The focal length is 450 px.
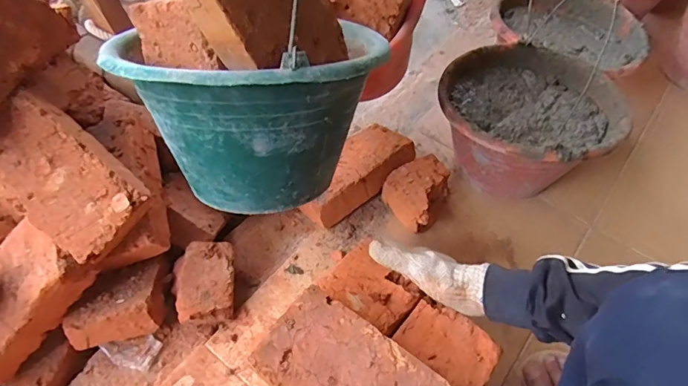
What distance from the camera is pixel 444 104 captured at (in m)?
0.619

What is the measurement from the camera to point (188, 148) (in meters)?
0.427

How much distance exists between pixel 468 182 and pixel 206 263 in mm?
417

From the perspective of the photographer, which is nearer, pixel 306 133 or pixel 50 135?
pixel 306 133

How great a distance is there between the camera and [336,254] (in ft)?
2.147

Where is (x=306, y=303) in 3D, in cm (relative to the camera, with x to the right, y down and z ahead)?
(-3.8, 11.4, 45.8)

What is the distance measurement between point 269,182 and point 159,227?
0.208 metres

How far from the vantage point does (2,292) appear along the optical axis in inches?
20.45

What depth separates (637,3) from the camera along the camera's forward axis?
0.766 meters

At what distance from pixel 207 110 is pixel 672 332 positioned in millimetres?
352

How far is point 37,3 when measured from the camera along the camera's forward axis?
1.639 feet

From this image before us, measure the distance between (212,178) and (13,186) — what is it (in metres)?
0.244

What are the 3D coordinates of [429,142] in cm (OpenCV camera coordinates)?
(14.7, -8.8, 77.2)

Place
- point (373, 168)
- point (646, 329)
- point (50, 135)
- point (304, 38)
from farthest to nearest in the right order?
point (373, 168), point (50, 135), point (304, 38), point (646, 329)

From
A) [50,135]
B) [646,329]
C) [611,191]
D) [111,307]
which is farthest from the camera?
[611,191]

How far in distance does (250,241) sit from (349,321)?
10.99 inches

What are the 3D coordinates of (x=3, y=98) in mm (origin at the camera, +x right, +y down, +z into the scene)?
(-365, -101, 479)

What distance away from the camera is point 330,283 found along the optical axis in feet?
1.721

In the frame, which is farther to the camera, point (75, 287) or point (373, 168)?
point (373, 168)

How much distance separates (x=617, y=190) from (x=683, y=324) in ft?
2.071

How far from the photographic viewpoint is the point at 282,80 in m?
0.352

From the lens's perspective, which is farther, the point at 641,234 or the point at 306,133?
the point at 641,234

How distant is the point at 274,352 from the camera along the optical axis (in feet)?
1.413
